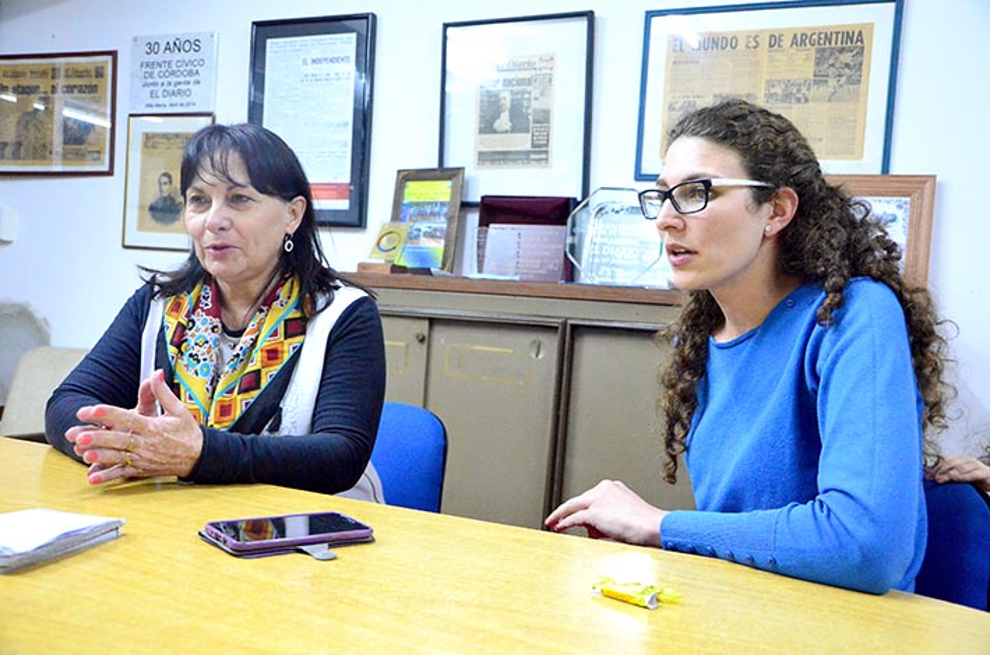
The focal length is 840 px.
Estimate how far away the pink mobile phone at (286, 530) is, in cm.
100.5
